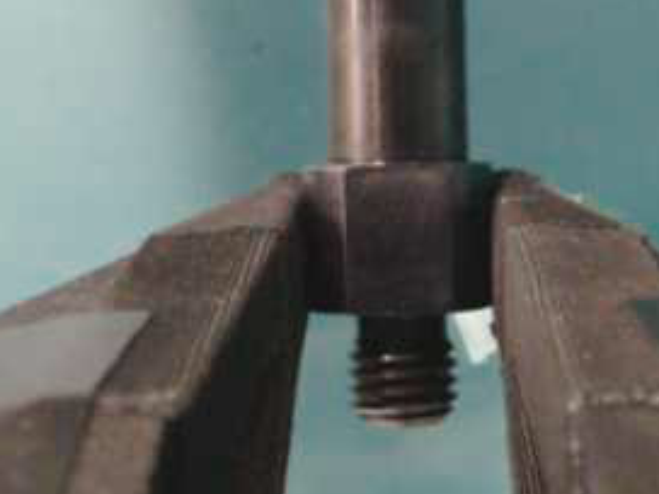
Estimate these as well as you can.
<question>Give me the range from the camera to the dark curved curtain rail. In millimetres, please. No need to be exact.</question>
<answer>not in frame</answer>
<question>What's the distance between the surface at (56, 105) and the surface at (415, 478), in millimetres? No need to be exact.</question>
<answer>69</answer>
